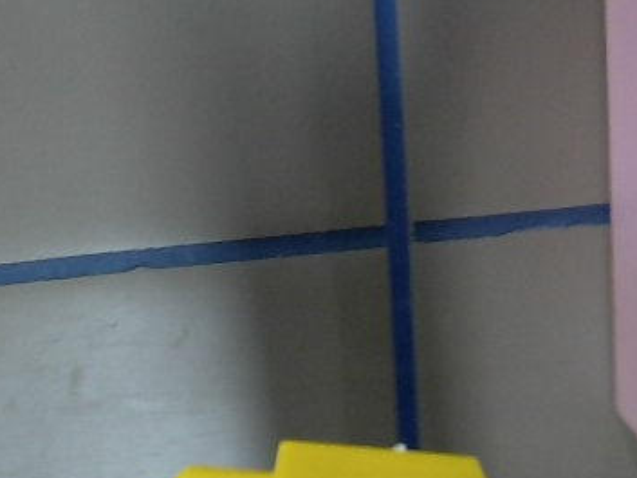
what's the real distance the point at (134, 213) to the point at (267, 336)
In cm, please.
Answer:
8.7 cm
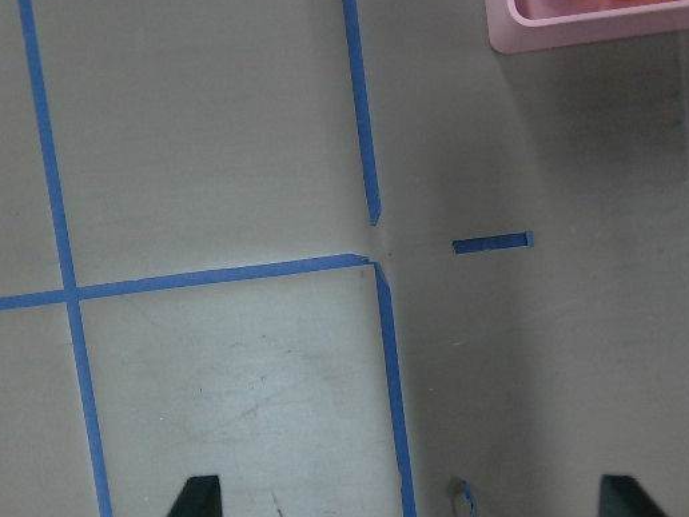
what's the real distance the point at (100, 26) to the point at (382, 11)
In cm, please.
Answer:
21.1 cm
